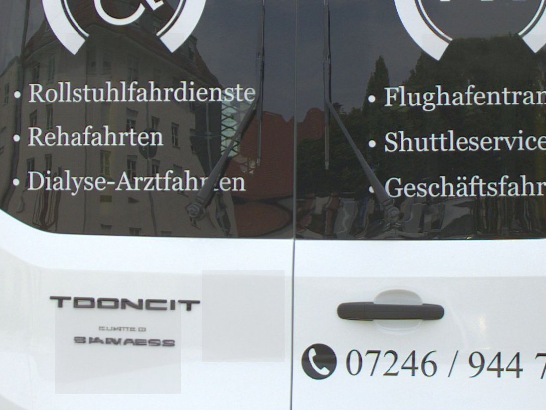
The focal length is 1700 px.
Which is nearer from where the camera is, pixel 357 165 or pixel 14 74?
pixel 357 165

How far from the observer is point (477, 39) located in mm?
3885

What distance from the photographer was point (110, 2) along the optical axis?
3924mm

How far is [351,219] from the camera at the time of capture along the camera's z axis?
3795mm

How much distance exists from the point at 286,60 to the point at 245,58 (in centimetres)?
9

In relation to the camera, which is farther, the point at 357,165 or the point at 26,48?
the point at 26,48

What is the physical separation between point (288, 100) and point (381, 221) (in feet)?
1.11

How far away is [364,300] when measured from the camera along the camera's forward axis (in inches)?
149

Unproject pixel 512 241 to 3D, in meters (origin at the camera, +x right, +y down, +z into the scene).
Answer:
(0.54, 0.08, 3.88)

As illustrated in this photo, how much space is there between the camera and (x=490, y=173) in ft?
12.6

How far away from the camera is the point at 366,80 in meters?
3.82

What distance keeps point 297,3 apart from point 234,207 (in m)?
0.48

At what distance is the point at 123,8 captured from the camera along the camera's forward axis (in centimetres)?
391

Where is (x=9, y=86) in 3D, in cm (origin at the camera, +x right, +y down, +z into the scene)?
(-75, -34, 484)

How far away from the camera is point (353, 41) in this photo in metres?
3.84

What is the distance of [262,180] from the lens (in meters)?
3.81

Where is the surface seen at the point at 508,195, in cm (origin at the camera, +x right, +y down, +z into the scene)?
(54, -2, 390)

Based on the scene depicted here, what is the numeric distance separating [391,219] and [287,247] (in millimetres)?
252

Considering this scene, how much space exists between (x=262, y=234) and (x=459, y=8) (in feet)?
2.17

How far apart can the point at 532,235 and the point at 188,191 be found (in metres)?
0.82
